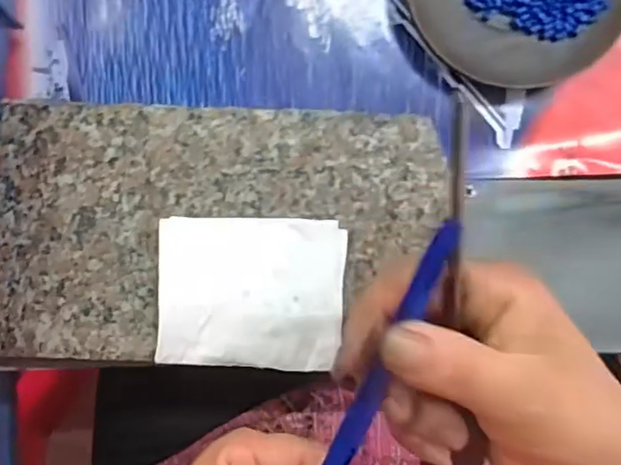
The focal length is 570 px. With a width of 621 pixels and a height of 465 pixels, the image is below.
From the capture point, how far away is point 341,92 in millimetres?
320

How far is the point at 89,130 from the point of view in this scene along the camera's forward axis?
27.5cm

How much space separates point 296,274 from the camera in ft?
0.968

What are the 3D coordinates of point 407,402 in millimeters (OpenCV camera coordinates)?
(33, 61, 219)

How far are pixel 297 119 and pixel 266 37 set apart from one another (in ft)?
0.183

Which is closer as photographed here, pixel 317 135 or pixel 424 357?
pixel 424 357

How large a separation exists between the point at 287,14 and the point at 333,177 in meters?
0.096

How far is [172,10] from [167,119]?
0.069 meters

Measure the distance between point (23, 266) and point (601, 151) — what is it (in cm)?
31.5

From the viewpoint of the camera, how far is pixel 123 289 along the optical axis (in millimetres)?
284

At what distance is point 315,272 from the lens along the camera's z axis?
29.5cm

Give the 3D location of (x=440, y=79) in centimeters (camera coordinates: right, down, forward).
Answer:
(6.8, -8.4, 32.6)

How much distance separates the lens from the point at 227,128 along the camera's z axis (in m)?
0.287

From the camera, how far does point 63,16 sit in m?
0.291

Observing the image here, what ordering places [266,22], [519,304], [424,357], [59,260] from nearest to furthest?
[424,357]
[519,304]
[59,260]
[266,22]

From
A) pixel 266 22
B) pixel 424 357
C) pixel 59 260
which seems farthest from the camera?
pixel 266 22

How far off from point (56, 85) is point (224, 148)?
0.339ft

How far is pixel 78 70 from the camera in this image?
0.966 feet

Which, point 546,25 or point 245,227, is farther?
point 546,25

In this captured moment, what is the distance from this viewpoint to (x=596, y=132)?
1.114 feet

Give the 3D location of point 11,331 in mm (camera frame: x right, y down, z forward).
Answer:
(-157, 52, 276)

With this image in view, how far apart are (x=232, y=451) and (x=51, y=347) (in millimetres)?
111
